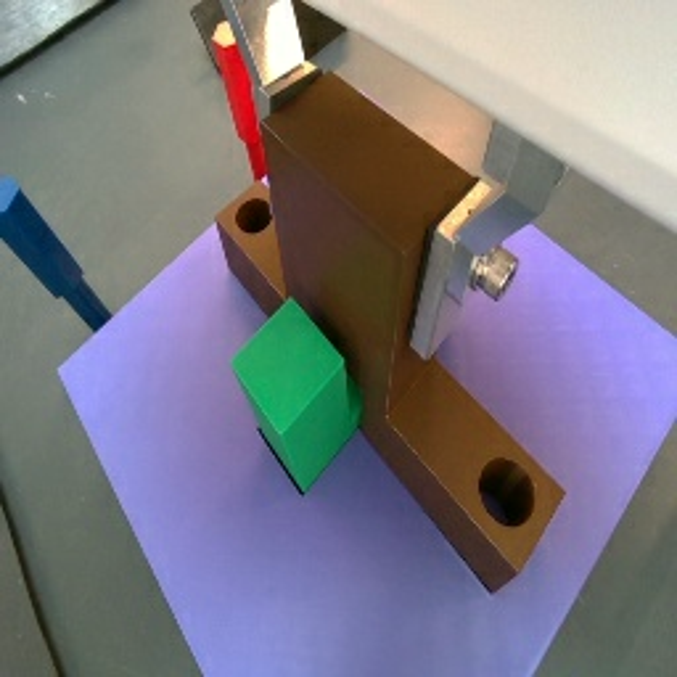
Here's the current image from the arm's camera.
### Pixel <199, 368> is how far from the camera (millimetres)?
214 mm

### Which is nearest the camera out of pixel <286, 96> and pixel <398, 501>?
pixel <286, 96>

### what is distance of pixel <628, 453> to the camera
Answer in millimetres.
180 mm

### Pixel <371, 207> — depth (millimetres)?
117 mm

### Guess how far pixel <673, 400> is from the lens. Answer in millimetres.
186 mm

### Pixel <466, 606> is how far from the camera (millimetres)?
163 mm

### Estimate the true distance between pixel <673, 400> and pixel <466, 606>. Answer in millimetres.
120 mm

